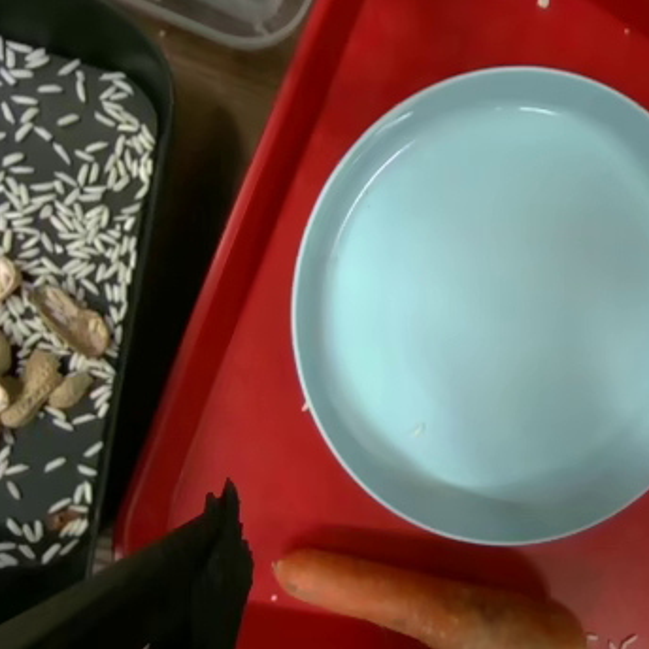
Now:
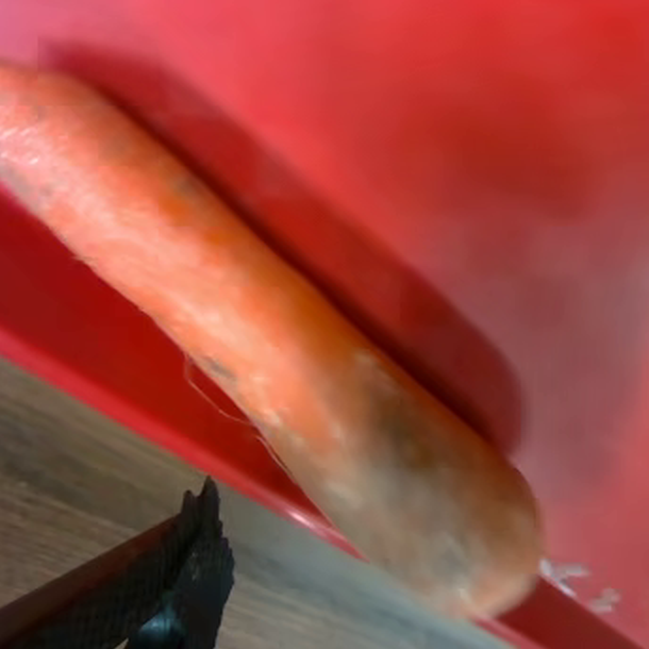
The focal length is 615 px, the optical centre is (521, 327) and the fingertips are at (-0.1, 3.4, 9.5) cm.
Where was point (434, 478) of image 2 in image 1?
[505, 620]
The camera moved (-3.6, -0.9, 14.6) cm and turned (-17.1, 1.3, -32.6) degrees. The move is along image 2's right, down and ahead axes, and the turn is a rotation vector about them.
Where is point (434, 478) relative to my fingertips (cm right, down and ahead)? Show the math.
Match in image 1: (505, 620)
Lens distortion: small
Corrected for the turn = (505, 620) rotated by (17.1, -1.3, 32.6) degrees = (399, 374)
Shift in y = 374 − 478 = -104 px
Pixels from centre = 374 − 327 = 47 px
Depth = (focal length × move down − pixels from centre × move ahead) ÷ shift = (615 × (-0.9) − 47 × 14.6) ÷ (-104) = (-553.5 − 686.2) ÷ (-104) = -1239.7 ÷ (-104) = 11.9 cm
Right of the camera = (x − centre x) × depth ÷ focal length = (434 − 521) × 11.9 ÷ 615 = -1.7 cm
Down from the camera = (y − centre y) × depth ÷ focal length = (478 − 327) × 11.9 ÷ 615 = 2.9 cm
Offset = (right, down, depth) − fingertips = (-1.7, 2.9, 11.9) − (-0.1, 3.4, 9.5) = (-1.6, -0.5, 2.4) cm
If I closed now, would that point be between the fingertips? no
